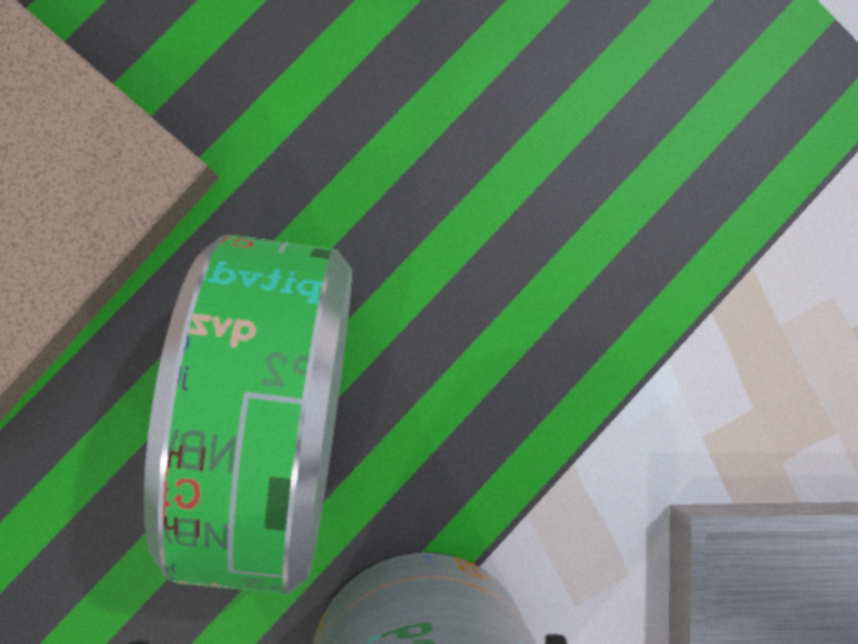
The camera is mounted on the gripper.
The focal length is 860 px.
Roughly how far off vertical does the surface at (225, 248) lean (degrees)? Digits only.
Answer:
26
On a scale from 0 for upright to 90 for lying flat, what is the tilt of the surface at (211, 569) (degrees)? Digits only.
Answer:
41
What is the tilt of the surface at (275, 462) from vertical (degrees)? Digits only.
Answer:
81
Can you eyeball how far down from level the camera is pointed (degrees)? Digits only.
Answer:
86
